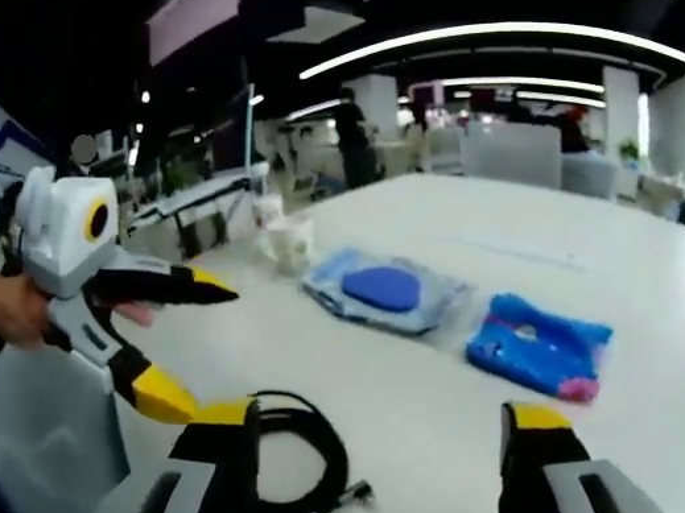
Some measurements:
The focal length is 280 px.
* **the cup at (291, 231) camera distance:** 390 millimeters
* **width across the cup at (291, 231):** 66 millimeters
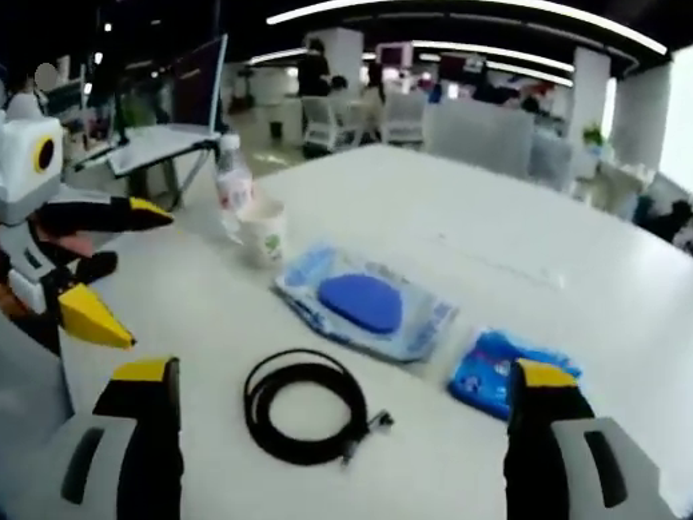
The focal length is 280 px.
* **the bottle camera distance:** 411 millimeters
